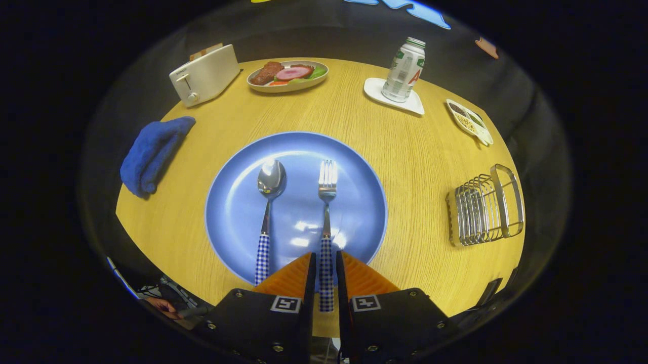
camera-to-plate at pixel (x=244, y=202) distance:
17.7 centimetres
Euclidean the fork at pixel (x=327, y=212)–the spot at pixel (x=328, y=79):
36.7 centimetres
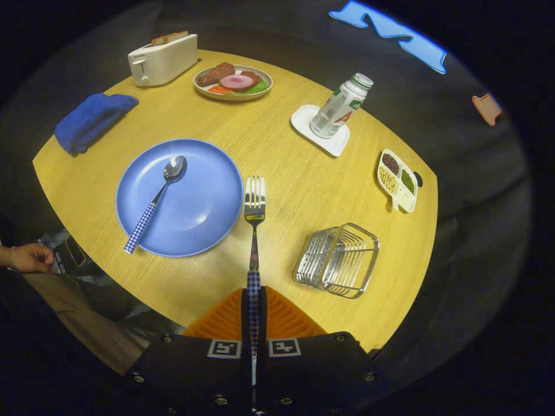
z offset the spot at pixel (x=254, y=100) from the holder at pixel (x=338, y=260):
7.2 centimetres
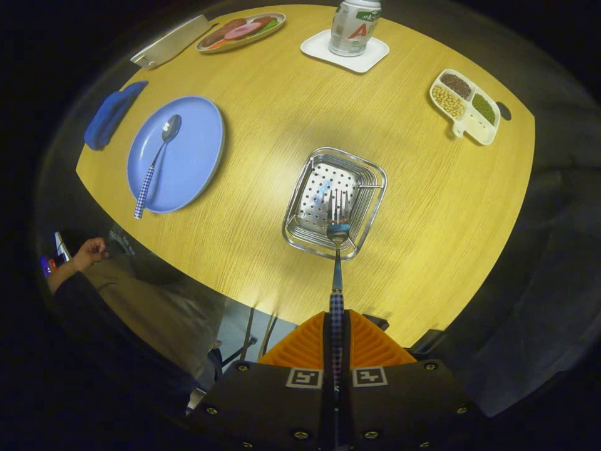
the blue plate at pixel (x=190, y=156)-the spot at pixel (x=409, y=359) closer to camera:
the spot at pixel (x=409, y=359)
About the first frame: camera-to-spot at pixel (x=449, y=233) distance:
18.2 centimetres
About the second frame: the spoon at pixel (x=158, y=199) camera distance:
24.5 centimetres
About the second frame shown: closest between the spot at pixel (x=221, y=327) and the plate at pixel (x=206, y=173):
the spot at pixel (x=221, y=327)
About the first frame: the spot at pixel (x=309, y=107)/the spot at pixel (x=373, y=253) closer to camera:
the spot at pixel (x=373, y=253)
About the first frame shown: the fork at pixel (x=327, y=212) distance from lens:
18.1 centimetres
